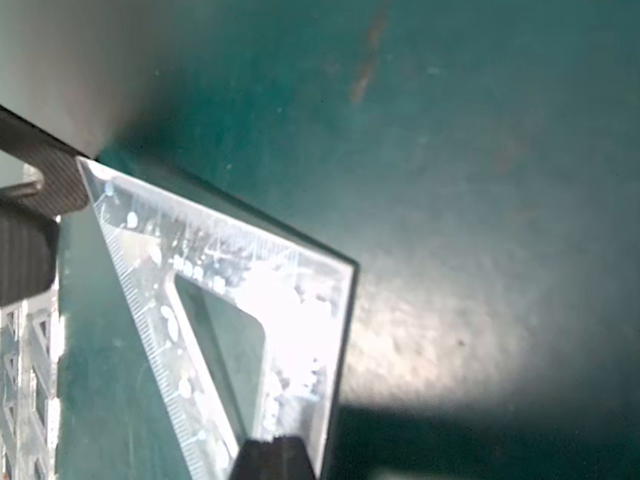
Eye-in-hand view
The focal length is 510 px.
Measured in 3D, the distance from the spot at 46,69 to the spot at 612,78 is 16.6 centimetres.
Relative to the camera, the spot at 390,163 sits at a depth of 8.7 centimetres.
From the lens, the spot at 208,168 is about 11.5 centimetres away.
Measured point to point, the spot at 221,462 and the spot at 208,168 are 6.2 centimetres apart.
The distance from the camera to the spot at 198,362 is 12.1 centimetres.
The depth of the spot at 221,462 is 11.9 centimetres.
The range from the camera to the spot at 46,69 is 16.3 centimetres.
In this image, the depth of the spot at 612,78 is roughly 6.7 centimetres.
